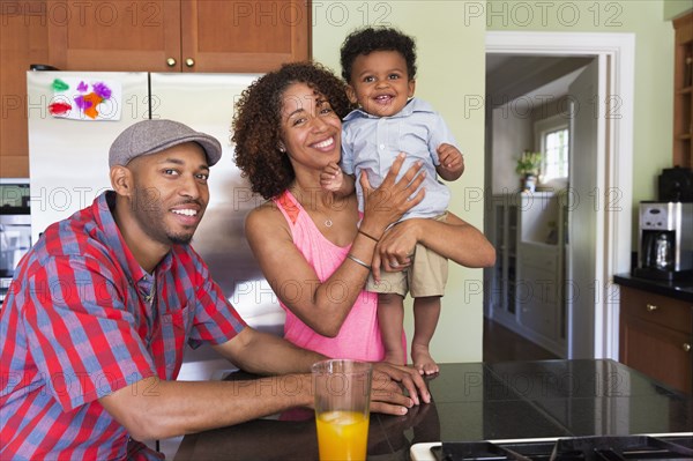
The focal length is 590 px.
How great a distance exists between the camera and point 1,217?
2424 millimetres

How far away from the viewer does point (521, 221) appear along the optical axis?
19.5 ft

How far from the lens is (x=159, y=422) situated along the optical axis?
0.91 m

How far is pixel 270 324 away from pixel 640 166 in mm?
2288

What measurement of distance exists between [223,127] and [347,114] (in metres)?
0.72

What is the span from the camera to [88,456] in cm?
106

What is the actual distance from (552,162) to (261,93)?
18.0 feet

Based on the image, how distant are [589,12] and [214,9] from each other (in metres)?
2.03

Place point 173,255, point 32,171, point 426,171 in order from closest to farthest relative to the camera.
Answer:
point 173,255 → point 426,171 → point 32,171

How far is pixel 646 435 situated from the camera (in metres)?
0.86

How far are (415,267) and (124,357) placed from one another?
0.79 m

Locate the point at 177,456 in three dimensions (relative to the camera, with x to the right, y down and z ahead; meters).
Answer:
(-0.24, 0.33, 0.85)

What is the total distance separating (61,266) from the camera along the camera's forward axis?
963mm

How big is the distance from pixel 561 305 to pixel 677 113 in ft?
6.74

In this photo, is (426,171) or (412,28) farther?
(412,28)

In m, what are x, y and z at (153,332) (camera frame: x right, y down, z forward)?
(-0.41, 0.21, 1.23)

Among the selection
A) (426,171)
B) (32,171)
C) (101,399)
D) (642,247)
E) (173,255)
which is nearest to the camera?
(101,399)

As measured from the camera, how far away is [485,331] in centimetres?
602

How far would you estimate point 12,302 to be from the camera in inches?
41.2

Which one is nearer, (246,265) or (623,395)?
(623,395)

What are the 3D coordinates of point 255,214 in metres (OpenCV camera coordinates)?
(-0.22, -0.04, 1.40)

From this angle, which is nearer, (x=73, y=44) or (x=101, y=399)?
(x=101, y=399)

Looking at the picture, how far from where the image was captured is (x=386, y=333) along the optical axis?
146cm
